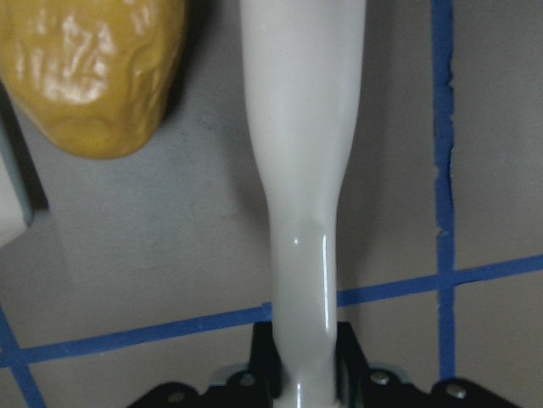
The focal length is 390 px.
the brush handle near <305, 170> or the point at <102, 234> farther away - the point at <102, 234>
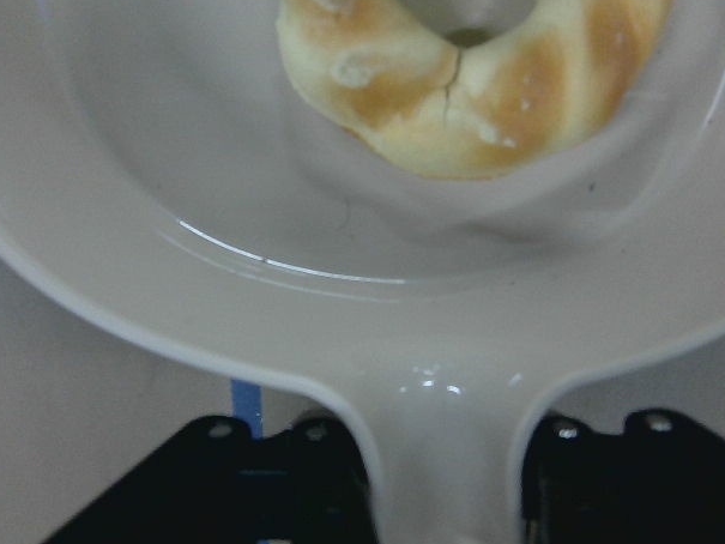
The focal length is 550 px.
the dustpan handle near <448, 465> or the point at <187, 333> farther away - the point at <187, 333>
